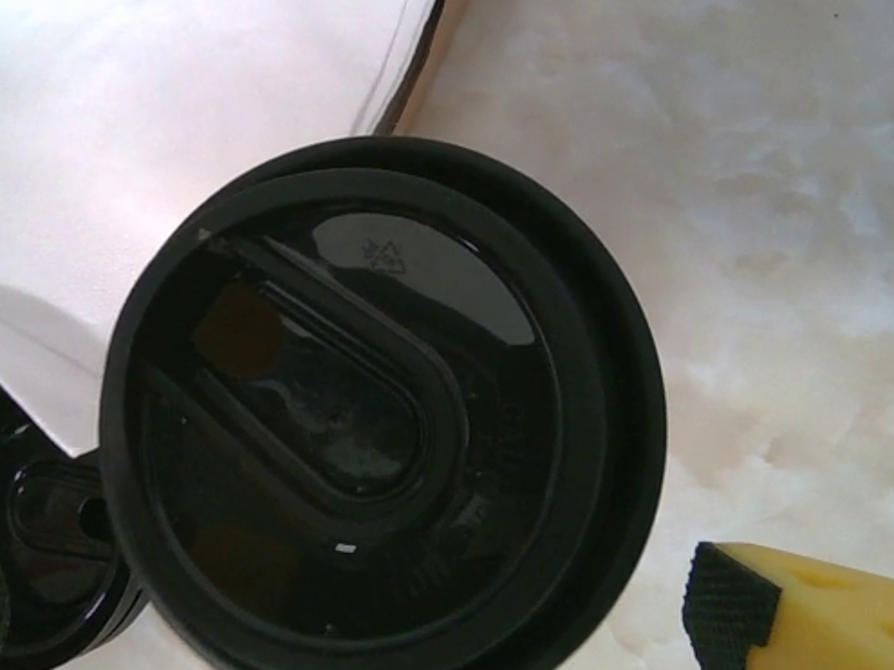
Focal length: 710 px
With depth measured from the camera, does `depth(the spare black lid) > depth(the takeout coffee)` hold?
yes
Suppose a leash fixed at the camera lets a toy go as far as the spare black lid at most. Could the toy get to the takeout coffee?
yes
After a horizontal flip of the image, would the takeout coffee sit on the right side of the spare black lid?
no
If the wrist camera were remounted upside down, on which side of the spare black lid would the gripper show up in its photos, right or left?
left
